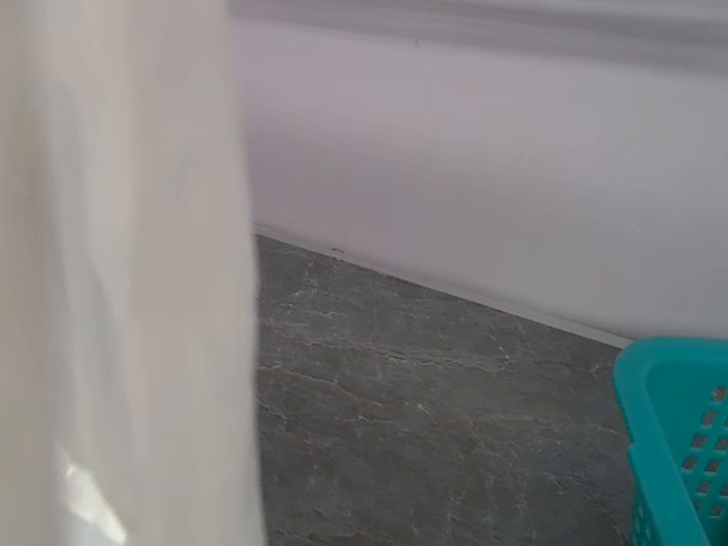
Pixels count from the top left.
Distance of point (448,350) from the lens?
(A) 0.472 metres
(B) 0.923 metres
A
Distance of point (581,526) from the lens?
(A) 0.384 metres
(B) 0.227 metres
A
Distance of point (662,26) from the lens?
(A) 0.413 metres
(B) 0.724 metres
A
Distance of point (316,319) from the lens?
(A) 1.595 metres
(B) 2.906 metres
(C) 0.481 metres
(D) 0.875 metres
C
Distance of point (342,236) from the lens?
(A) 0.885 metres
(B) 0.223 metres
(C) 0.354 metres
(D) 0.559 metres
D
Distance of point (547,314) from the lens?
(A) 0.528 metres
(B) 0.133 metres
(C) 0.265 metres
A
